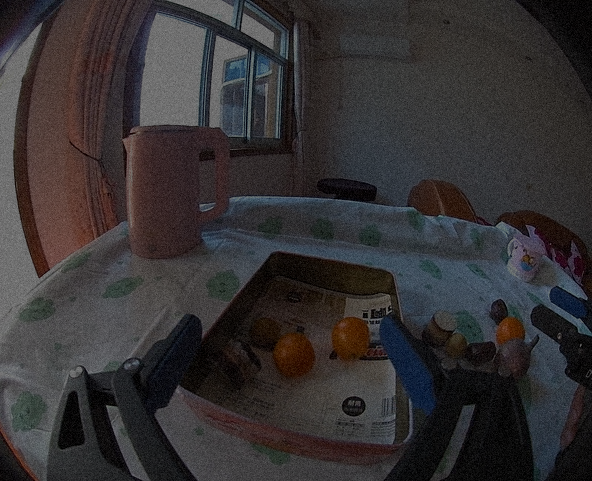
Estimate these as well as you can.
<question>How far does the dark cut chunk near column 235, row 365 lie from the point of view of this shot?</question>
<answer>roughly 145 mm</answer>
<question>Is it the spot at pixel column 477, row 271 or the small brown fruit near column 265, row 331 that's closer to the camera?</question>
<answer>the small brown fruit near column 265, row 331</answer>
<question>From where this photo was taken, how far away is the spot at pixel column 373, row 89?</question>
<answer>roughly 1894 mm</answer>
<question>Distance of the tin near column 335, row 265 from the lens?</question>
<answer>roughly 263 mm</answer>
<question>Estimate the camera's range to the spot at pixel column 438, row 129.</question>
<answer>roughly 1780 mm</answer>
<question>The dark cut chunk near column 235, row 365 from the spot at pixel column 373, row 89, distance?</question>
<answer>roughly 2750 mm</answer>
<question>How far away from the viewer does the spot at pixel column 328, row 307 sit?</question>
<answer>roughly 255 mm</answer>
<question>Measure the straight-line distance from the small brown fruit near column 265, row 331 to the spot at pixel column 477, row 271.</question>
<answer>roughly 426 mm</answer>
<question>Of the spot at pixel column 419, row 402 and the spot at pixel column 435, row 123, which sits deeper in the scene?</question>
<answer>the spot at pixel column 435, row 123</answer>
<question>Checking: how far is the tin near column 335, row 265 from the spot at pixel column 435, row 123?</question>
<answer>roughly 2565 mm</answer>
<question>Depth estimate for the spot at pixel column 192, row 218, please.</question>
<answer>roughly 358 mm</answer>
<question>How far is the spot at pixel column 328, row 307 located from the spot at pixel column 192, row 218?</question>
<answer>roughly 264 mm</answer>
